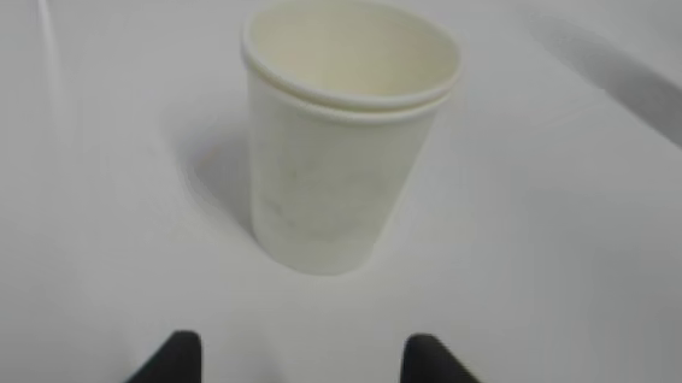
Measured at the fingertips, my distance to the cup at 340,141 is 2.9 inches.
